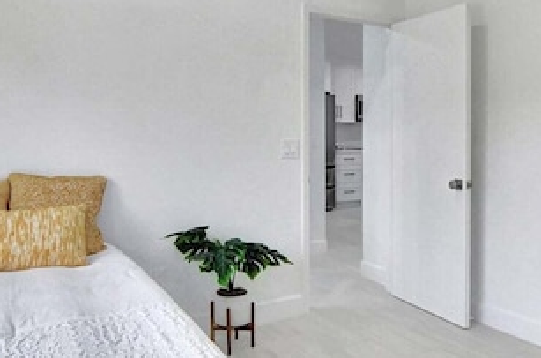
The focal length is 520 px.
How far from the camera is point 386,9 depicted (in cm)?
366

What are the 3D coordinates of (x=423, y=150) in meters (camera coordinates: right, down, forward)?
(1.06, -0.20, 3.45)

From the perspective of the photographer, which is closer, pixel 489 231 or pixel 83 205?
pixel 83 205

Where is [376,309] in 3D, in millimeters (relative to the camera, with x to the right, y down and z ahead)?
(741, 887, 3560)

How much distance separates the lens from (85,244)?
254 centimetres

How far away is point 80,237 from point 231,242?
82 centimetres

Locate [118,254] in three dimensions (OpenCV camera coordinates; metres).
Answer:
(-0.72, 0.36, 2.61)

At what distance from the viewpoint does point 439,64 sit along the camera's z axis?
3242mm

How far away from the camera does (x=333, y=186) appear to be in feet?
25.7

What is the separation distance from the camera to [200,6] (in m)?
3.03

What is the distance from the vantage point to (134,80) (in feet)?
9.51

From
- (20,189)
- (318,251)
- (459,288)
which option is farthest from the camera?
(318,251)

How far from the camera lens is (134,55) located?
9.49ft

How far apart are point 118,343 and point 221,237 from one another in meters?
1.66

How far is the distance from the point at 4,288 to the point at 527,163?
267 cm

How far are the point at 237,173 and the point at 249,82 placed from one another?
0.57 meters

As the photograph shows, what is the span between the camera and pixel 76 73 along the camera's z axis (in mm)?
2765

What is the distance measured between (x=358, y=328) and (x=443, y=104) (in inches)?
59.6

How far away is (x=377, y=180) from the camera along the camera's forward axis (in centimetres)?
413

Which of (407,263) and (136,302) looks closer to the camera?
(136,302)

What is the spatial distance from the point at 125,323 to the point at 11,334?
1.06 feet

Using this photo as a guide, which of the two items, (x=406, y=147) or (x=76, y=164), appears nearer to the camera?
(x=76, y=164)

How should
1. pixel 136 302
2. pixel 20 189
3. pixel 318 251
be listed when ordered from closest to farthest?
1. pixel 136 302
2. pixel 20 189
3. pixel 318 251
